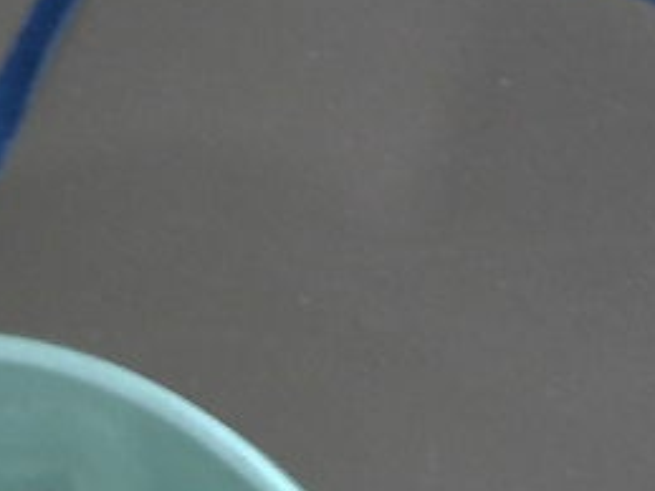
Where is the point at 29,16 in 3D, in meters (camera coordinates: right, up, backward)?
(-0.058, 0.045, -0.228)

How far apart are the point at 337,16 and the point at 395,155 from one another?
2.9cm

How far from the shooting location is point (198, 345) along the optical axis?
21.8 centimetres

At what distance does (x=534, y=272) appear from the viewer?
0.687ft

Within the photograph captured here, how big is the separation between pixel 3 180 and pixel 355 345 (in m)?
0.07

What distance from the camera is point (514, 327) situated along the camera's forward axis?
0.21 m

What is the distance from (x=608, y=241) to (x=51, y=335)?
105 mm

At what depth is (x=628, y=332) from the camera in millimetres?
206

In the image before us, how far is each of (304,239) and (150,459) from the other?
0.05 metres

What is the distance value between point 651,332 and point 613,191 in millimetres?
26

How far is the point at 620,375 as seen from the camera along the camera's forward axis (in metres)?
0.21

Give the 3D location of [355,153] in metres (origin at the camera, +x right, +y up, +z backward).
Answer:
(0.005, 0.017, -0.216)

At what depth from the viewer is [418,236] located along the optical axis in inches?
8.38

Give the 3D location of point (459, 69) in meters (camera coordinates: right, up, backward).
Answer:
(0.024, 0.032, -0.214)

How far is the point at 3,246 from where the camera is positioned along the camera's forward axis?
22.5 cm

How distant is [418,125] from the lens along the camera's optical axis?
0.21 metres

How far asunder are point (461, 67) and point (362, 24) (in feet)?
0.07

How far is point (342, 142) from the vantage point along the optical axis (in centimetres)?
21.6
